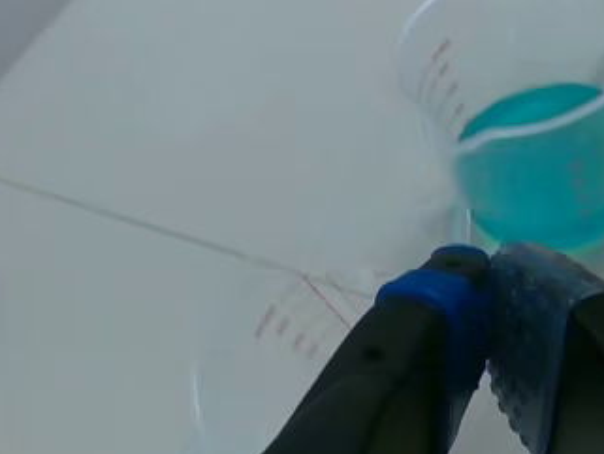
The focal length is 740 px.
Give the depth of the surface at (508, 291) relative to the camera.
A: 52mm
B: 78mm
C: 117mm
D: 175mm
C
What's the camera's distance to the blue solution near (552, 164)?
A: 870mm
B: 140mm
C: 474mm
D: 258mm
D
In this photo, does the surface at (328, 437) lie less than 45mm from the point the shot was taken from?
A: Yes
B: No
B
